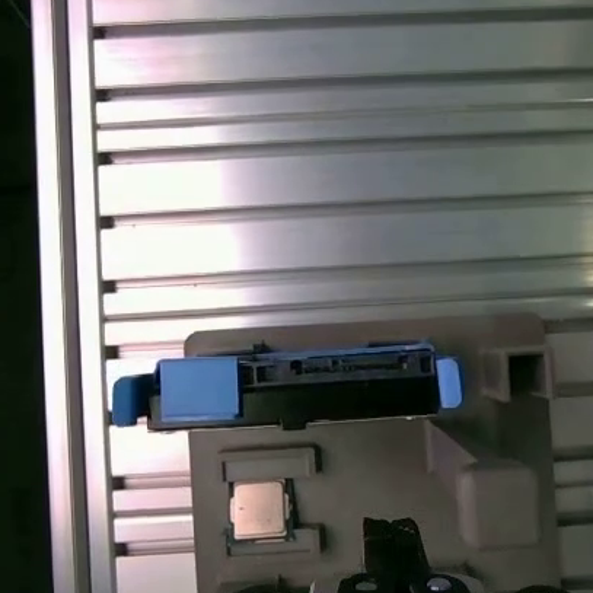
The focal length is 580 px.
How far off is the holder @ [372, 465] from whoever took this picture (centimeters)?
The camera sees the holder @ [372, 465] at a depth of 34.4 cm.
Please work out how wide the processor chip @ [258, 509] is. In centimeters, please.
The span of the processor chip @ [258, 509] from edge to edge is 3.4 cm.
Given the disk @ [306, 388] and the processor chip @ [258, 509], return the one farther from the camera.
Looking at the disk @ [306, 388] and the processor chip @ [258, 509], the one further back is the processor chip.
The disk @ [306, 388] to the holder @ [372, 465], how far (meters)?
distance from the disk @ [306, 388] to the holder @ [372, 465] is roughly 0.161 m
